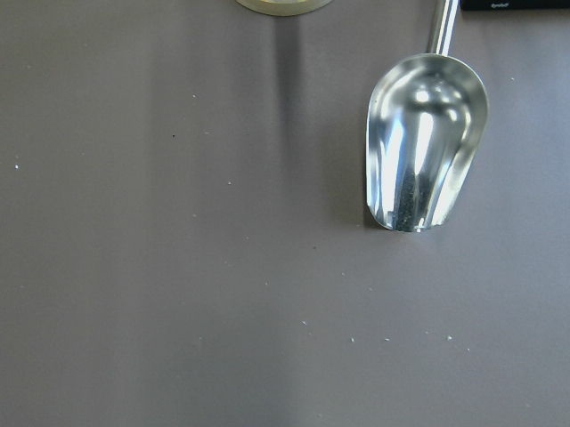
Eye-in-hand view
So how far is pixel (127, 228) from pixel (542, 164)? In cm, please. Pixel (127, 228) and pixel (542, 164) sit about 37.6 cm from each other.
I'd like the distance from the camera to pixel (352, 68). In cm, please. Relative to the camera, pixel (352, 68) sits at a depth of 39.1 cm.
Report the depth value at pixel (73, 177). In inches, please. In this image, the depth of pixel (73, 177) is roughly 15.0 in.
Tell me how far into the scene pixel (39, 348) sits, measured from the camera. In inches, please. The range from the camera to pixel (39, 348) is 13.9 in.
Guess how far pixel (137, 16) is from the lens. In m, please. Along the camera's viewing axis, pixel (137, 16) is 0.409 m out.
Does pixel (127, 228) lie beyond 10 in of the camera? Yes.
